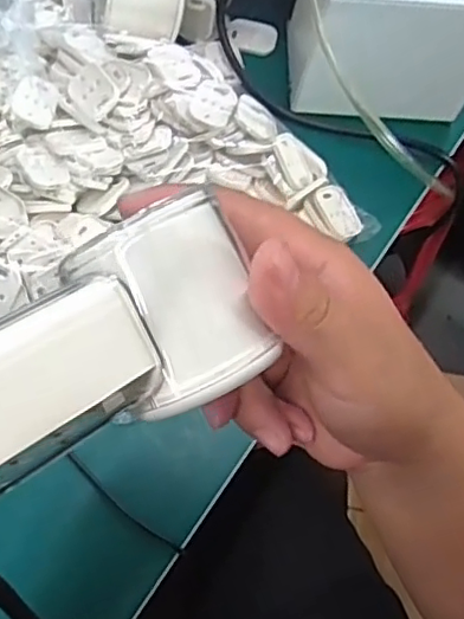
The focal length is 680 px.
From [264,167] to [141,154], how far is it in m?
0.085

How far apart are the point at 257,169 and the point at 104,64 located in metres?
0.128

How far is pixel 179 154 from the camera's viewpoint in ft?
1.570

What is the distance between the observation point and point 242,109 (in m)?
0.489

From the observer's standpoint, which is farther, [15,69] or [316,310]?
[15,69]

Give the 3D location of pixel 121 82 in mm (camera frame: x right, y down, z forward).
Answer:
(-77, -154, 479)

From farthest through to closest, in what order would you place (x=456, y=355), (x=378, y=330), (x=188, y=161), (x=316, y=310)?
(x=456, y=355), (x=188, y=161), (x=378, y=330), (x=316, y=310)

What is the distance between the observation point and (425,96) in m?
0.549

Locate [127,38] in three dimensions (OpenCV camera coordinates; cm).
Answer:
(-7.6, -18.8, 49.5)

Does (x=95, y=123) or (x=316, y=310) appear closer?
(x=316, y=310)

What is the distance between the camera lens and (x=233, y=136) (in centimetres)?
49.0

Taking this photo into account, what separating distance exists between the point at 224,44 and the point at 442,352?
0.947m

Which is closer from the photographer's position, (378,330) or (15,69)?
(378,330)

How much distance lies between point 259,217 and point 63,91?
0.972ft

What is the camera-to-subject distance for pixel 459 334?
134.1cm

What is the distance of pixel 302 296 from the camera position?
0.204 m

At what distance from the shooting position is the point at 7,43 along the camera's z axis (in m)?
0.475

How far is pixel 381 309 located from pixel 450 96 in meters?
0.361

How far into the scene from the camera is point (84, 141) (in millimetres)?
473

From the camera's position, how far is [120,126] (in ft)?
1.566

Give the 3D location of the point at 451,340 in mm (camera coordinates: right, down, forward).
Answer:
(411, 64, 1349)

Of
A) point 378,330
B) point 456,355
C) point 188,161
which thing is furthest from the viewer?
point 456,355
